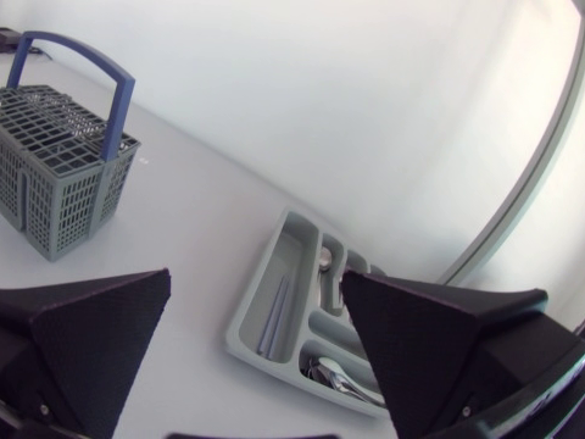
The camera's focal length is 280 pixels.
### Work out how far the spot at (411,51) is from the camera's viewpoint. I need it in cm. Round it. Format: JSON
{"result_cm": 61}

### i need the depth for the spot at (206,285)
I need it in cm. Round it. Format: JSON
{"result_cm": 35}

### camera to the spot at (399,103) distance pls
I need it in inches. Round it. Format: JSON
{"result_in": 27}

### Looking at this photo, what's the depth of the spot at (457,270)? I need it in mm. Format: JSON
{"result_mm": 639}

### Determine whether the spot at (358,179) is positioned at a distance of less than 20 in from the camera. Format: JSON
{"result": false}

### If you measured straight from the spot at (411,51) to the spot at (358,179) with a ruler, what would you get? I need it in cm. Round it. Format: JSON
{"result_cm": 41}

